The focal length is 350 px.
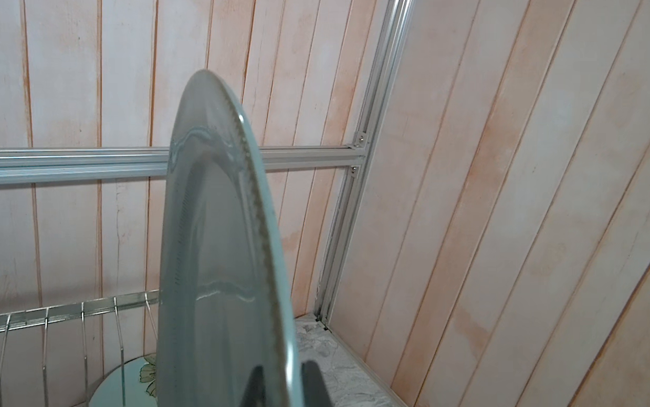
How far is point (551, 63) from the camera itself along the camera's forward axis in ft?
1.762

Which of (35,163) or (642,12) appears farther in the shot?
(642,12)

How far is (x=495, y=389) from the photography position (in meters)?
0.643

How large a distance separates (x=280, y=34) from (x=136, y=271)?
420mm

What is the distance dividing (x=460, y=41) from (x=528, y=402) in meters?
0.551

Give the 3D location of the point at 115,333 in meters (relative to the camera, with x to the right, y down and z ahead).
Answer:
(-0.341, 0.194, 0.544)

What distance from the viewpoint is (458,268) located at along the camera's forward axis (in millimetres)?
664

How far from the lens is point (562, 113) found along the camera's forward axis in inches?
21.13

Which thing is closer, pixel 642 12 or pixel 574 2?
pixel 642 12

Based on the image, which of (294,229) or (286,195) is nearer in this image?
(286,195)

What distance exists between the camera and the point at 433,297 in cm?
70.4

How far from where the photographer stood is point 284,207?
0.700m

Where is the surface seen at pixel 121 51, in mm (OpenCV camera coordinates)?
(-259, -180, 409)

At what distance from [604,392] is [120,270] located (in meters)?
0.705

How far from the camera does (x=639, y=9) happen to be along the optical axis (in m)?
0.471

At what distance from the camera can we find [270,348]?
0.241ft

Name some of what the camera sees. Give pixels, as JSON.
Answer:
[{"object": "grey-blue plate", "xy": [221, 293]}]

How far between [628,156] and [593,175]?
40 millimetres
